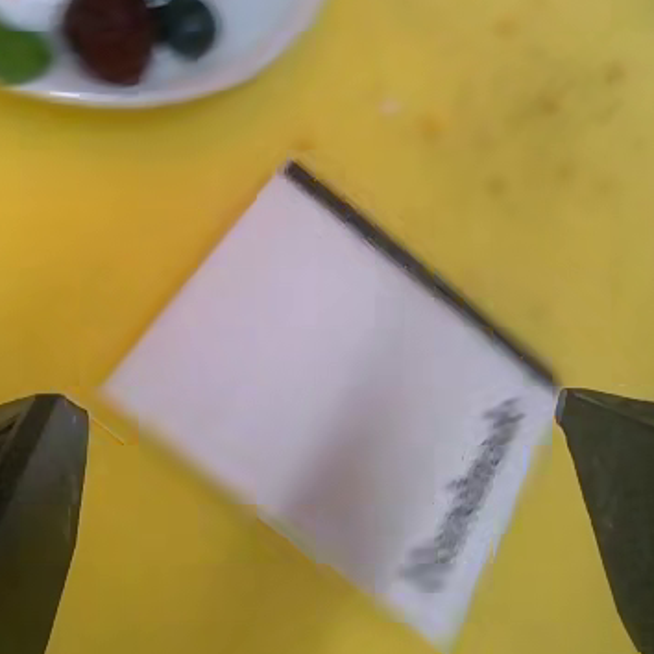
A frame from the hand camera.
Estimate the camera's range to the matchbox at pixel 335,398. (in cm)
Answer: Somewhere near 15.9 centimetres.
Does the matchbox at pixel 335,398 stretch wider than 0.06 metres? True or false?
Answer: True
